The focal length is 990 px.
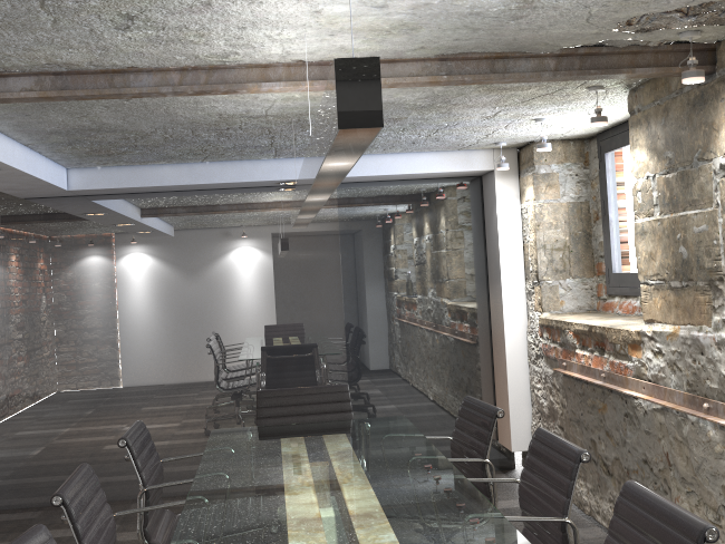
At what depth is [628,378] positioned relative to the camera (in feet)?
14.9

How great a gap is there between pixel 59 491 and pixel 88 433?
385 centimetres

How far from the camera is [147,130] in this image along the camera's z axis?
4801 millimetres

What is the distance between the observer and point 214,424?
6594 mm

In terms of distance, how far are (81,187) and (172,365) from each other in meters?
1.31

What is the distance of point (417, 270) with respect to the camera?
22.0 feet

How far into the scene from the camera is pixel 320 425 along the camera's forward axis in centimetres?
458

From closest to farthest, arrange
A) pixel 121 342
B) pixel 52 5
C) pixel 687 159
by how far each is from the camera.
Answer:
1. pixel 52 5
2. pixel 687 159
3. pixel 121 342

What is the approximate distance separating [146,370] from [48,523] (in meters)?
1.12

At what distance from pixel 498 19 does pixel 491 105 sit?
1633 mm

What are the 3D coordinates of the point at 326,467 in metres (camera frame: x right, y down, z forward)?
(-0.13, 0.70, 3.57)

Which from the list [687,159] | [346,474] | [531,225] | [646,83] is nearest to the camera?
[346,474]

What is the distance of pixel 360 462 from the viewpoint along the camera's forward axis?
11.9 feet

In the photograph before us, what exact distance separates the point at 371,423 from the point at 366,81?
3.17 meters

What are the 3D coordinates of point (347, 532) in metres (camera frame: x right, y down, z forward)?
(-0.04, 0.70, 2.67)

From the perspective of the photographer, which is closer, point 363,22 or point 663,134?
point 363,22

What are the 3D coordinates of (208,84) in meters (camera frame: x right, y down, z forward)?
(-0.54, -0.66, 3.44)

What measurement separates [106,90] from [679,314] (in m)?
2.39

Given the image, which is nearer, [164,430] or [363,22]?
[363,22]

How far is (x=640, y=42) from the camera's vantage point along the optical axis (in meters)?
3.49

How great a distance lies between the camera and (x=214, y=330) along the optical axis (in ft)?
21.7

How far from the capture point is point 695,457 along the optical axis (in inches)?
153

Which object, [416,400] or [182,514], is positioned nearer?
[182,514]
